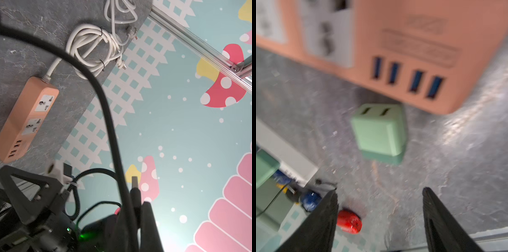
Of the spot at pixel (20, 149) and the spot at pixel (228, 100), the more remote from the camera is the spot at pixel (228, 100).
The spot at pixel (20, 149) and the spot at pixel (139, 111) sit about 43.6cm from each other.
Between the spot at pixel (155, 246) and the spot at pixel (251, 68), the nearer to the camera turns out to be the spot at pixel (155, 246).
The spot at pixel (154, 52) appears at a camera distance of 65.4cm.
